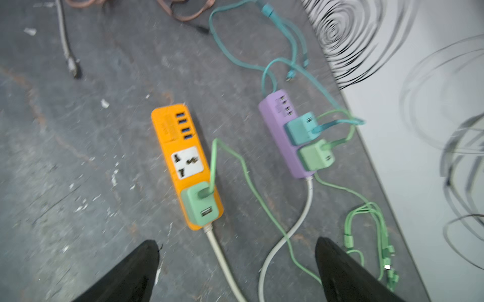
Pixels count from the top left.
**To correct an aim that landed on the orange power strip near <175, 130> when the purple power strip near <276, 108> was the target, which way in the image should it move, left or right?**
right

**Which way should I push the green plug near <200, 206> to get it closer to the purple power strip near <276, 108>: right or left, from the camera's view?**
right

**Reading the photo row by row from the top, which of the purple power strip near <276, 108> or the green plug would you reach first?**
the purple power strip

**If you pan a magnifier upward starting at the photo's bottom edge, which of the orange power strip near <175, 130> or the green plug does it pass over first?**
the green plug

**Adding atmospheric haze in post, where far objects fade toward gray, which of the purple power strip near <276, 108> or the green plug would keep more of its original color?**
the green plug

